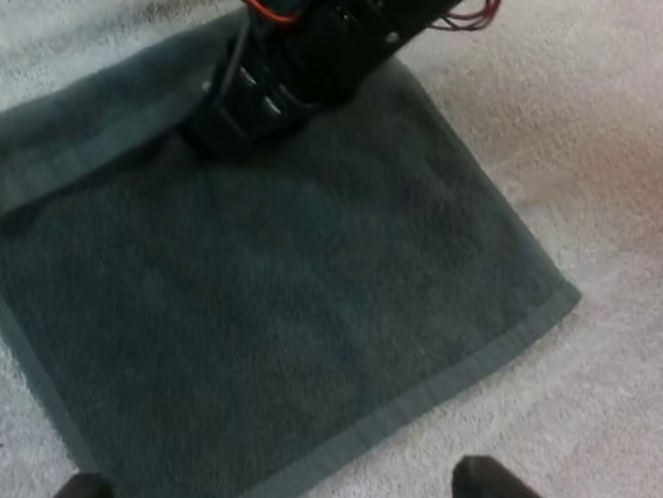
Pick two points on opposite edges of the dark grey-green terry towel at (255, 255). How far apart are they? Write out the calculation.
True size ≈ 23.3 cm
Endpoints: (139, 55), (367, 449)
Size in the image = √((367 - 139)² + (449 - 55)²) = 455 px
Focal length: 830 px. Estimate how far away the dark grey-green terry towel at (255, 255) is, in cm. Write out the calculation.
Distance = focal length × true size / size in the image = 830 × 23.3 / 455 = 42.5 cm
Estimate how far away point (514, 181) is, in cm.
48.9
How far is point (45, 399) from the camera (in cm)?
36.2
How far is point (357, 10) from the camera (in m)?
0.341
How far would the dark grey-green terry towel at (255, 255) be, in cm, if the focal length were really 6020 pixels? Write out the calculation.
Distance = focal length × true size / size in the image = 6020 × 23.3 / 455 = 308.3 cm
